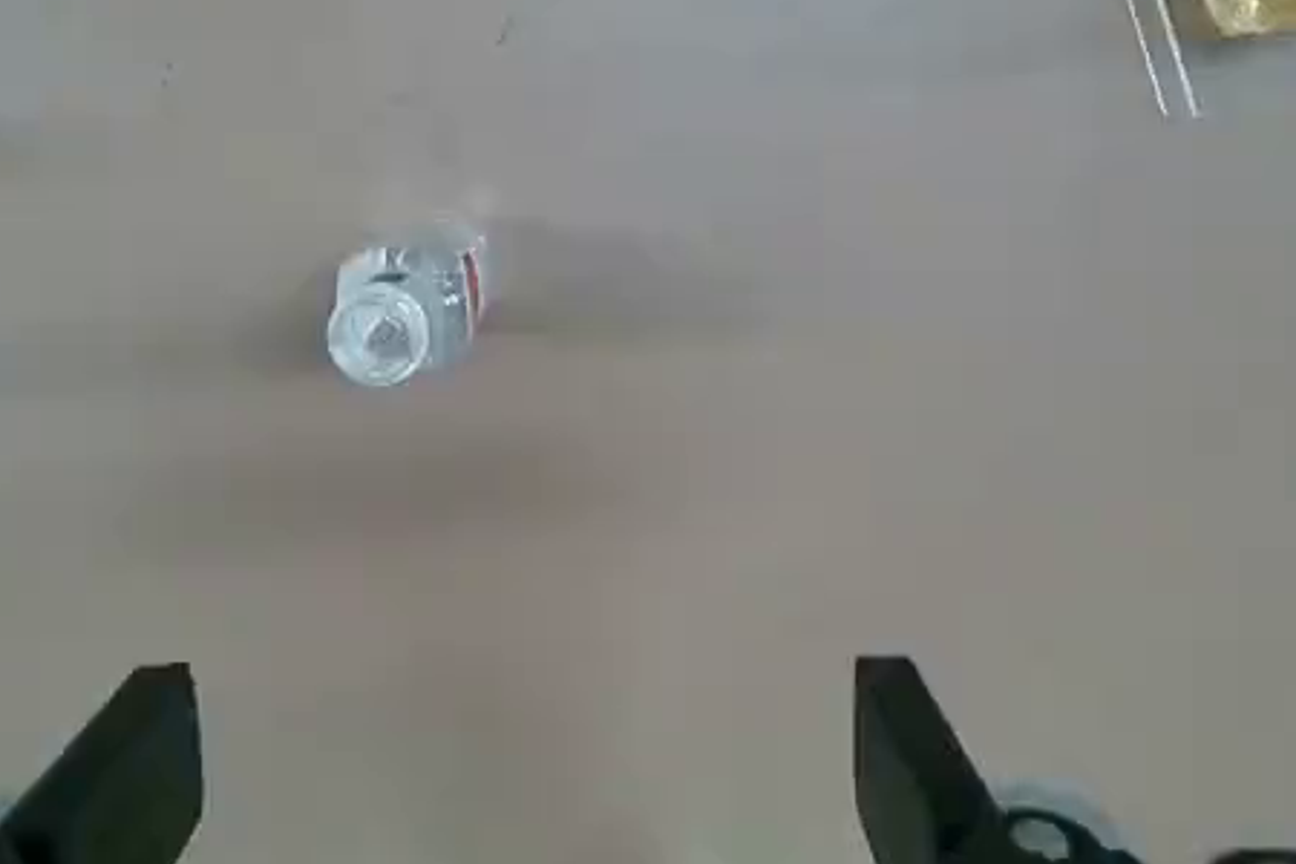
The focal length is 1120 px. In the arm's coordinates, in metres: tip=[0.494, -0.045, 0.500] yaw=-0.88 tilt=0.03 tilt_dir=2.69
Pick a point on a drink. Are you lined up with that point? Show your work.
Drink: pixel (393, 312)
Where the gripper would land: (606, 260)
Error right in the picture ≈ -0.084 m
Error up in the picture ≈ 0.002 m
Picture right, in the arm's axes = (cos(yaw), sin(yaw)) = (cos(-0.88), sin(-0.88)) = (0.637, -0.771)
Picture up, in the arm's axes = (-sin(yaw), cos(yaw)) = (0.771, 0.637)
Move = error right × picture right + error up × picture up = -0.084 × (0.637, -0.771) + 0.002 × (0.771, 0.637) = (-0.052, 0.066) m
Target = tip + move = (0.494, -0.045) + (-0.052, 0.066) = (0.442, 0.021) m
Length of the move = √((-0.052)² + 0.066²) = 0.084 m
Lined up (within 0.02 m)? 0.084 ≥ 0.02, so no
